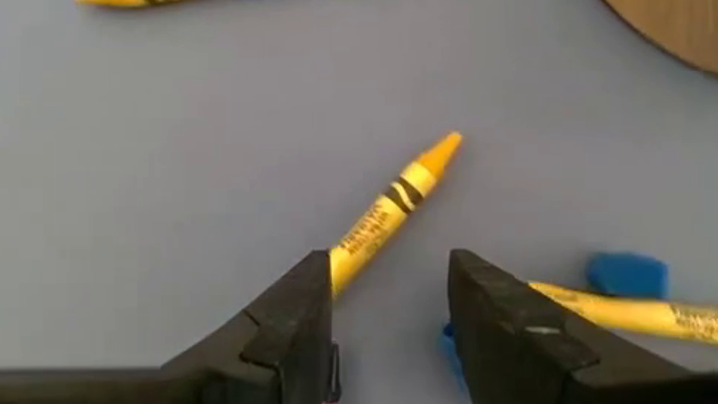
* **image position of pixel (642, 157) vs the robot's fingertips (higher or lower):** higher
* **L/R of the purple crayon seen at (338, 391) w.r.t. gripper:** left
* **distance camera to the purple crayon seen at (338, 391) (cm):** 12
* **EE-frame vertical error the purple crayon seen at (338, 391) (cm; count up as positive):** -3
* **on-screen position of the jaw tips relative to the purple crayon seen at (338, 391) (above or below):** above
